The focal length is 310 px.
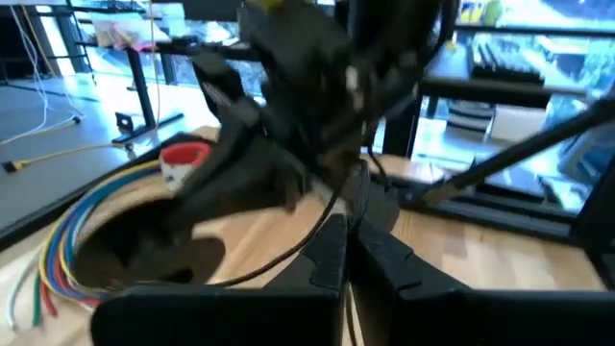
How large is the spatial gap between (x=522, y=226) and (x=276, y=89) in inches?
17.49

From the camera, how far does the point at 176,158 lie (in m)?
0.540

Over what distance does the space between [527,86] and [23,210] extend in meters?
2.504

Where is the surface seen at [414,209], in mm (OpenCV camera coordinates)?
(167, 52, 497)

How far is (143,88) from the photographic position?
276.5 cm

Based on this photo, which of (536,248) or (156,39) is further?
(156,39)

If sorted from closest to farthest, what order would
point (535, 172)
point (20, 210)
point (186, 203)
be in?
point (186, 203) < point (535, 172) < point (20, 210)

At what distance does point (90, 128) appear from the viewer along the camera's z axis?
292.6 centimetres

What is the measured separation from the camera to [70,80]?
4063 mm

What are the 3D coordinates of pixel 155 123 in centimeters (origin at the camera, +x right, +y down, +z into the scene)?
(-150.1, -51.1, 299.6)

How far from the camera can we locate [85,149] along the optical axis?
255.2 cm

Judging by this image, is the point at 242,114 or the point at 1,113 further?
the point at 1,113

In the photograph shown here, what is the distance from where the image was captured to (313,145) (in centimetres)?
19.0

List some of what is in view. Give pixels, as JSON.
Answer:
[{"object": "cord", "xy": [332, 206]}]

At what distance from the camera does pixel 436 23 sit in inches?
7.52

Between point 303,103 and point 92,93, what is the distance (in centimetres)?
451.5

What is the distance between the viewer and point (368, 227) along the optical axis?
89mm

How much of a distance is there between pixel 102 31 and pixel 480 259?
8.381 feet
